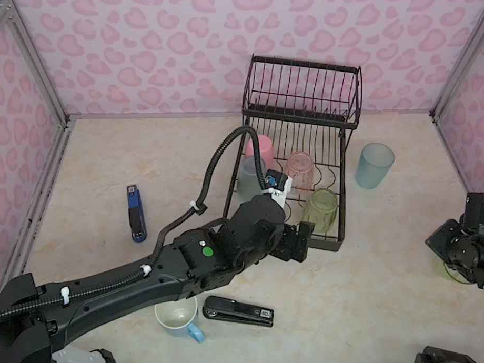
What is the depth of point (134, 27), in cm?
103.3
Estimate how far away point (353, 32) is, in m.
1.055
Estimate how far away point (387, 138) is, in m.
1.186
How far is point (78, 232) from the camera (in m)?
0.985
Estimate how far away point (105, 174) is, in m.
1.094
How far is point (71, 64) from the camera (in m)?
1.121
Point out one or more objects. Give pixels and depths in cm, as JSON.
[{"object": "white mug blue handle", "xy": [177, 319], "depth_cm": 83.9}, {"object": "black stapler", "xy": [215, 306], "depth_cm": 80.6}]
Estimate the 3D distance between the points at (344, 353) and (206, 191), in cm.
49.3
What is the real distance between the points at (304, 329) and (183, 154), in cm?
55.8
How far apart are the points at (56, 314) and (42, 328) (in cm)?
1.9
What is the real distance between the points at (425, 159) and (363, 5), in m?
0.469
